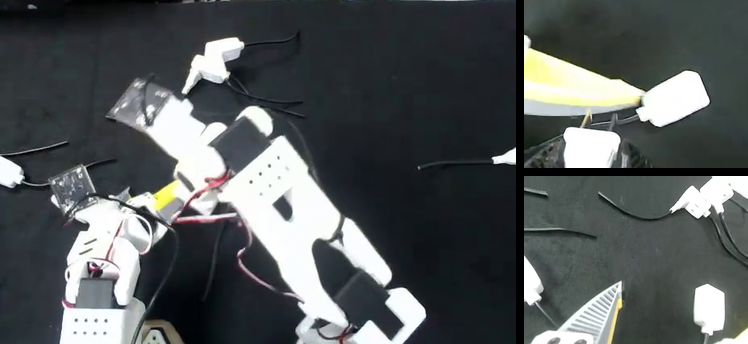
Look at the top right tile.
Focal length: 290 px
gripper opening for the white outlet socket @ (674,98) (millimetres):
33
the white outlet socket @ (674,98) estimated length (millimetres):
58
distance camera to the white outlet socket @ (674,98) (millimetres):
233
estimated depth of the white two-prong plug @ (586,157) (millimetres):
127
